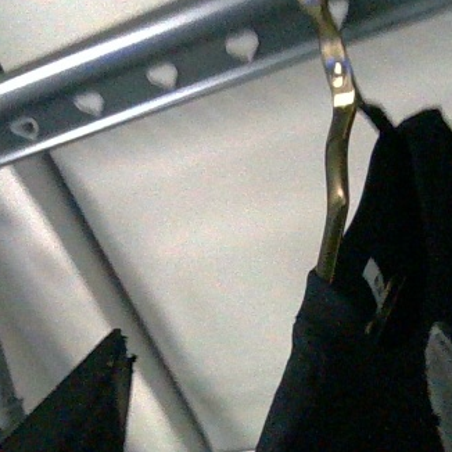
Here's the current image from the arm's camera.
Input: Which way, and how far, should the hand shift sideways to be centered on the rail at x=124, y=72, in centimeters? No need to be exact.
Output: Left by 6 centimetres
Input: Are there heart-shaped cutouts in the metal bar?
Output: Yes, there are.
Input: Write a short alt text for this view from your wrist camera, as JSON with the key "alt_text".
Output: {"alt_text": "Black clothing on a gold-coloured hanger, hung from a metal bar with heart-shaped holes"}
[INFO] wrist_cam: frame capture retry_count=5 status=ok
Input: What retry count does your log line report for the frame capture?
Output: The log line reports a retry count of 5.
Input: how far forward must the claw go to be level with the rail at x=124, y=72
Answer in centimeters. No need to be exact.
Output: 24 centimetres
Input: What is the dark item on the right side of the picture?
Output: A black garment on a hanger
